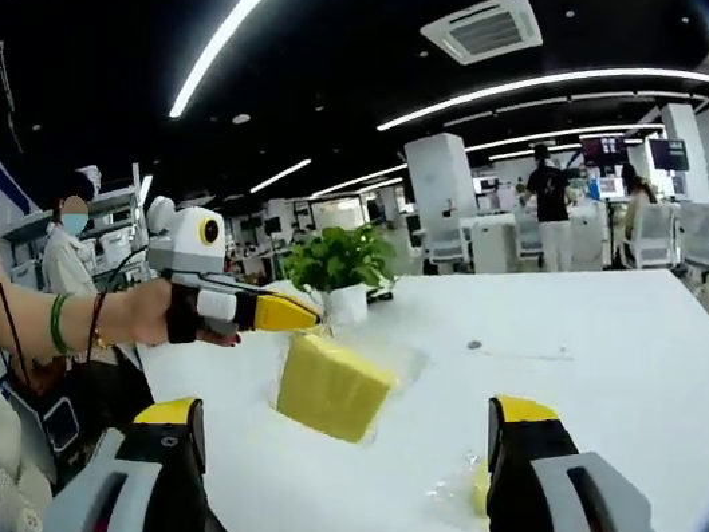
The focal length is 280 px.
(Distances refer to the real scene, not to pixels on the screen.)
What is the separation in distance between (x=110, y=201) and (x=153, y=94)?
1.226m

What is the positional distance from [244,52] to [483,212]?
4999mm

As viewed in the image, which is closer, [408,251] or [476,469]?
[476,469]

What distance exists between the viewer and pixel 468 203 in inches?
215.03

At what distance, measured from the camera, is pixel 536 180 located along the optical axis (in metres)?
2.324

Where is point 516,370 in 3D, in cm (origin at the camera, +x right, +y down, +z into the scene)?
(31.3, 19.6, 45.3)

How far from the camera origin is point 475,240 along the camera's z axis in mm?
3074

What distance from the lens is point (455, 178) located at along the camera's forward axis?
532.7 centimetres

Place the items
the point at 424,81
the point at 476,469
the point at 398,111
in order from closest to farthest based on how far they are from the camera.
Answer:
the point at 476,469 < the point at 424,81 < the point at 398,111

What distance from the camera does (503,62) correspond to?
2.477 m

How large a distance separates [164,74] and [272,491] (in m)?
3.004

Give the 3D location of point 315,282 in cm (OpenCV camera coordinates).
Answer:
(-12.4, 5.1, 90.0)

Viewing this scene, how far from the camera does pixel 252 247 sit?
603.7cm

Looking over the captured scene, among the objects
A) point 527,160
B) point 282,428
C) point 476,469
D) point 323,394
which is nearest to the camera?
point 323,394

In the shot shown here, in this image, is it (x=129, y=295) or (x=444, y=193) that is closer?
(x=129, y=295)

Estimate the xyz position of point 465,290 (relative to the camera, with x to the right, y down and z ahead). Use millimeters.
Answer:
(411, 86, 987)

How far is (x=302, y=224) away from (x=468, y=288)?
5.262 m

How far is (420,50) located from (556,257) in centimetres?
256.1

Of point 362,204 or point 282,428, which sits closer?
point 282,428

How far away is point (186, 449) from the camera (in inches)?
2.57

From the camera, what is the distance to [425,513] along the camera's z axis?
0.226m

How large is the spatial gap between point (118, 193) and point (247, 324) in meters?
2.348

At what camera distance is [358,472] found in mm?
319
